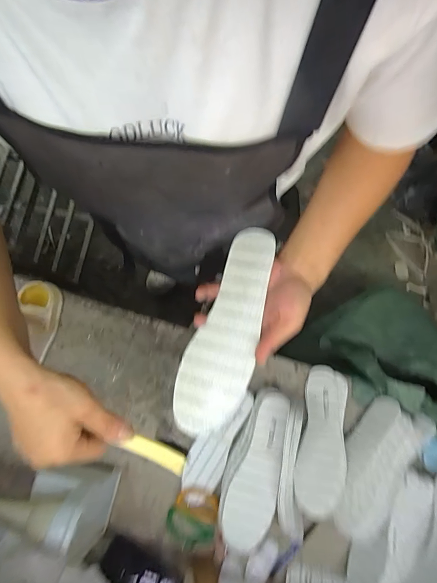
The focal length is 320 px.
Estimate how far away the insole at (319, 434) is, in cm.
64.0
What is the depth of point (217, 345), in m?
0.362
